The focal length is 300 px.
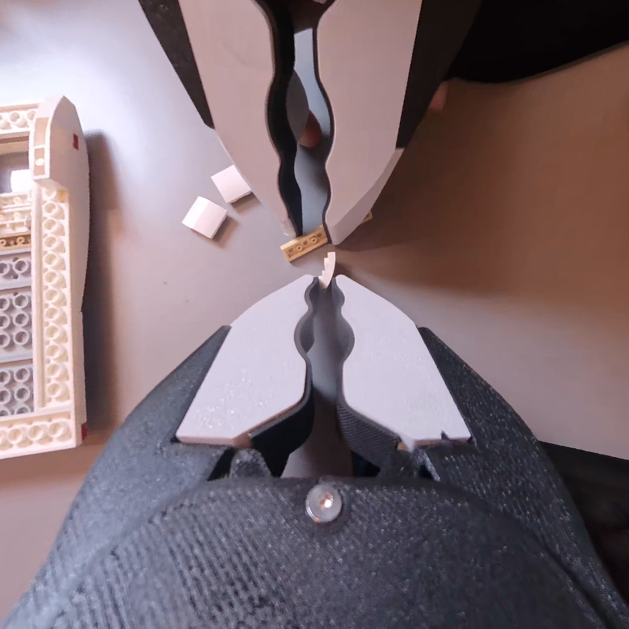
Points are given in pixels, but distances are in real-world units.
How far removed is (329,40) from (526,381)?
15.8cm

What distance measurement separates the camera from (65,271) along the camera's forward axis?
0.446 ft

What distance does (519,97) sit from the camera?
152 millimetres

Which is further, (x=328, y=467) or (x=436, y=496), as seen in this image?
(x=328, y=467)

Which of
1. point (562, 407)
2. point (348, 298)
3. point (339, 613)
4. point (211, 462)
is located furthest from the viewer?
point (562, 407)

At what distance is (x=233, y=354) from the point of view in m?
0.086

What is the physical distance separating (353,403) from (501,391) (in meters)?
0.106

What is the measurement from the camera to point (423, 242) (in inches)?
5.80

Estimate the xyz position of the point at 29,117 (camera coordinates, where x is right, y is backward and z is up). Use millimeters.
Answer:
(-136, -143, 95)

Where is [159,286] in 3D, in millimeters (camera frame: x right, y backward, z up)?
(-76, -148, 14)

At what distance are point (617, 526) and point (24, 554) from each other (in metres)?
0.244

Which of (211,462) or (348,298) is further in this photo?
(348,298)

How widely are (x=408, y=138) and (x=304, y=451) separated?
13.3cm

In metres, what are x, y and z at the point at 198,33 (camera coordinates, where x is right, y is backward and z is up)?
(-0.034, -0.085, 0.083)

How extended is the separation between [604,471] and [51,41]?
342 mm

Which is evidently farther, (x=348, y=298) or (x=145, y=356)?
(x=145, y=356)

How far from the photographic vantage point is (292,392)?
0.075 meters

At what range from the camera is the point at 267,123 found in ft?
0.324

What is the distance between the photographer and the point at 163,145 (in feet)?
0.506

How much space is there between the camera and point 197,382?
0.078 metres

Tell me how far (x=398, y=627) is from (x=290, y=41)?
0.446 ft

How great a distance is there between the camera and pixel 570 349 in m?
0.141

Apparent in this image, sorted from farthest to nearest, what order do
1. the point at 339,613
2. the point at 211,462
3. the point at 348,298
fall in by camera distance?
1. the point at 348,298
2. the point at 211,462
3. the point at 339,613
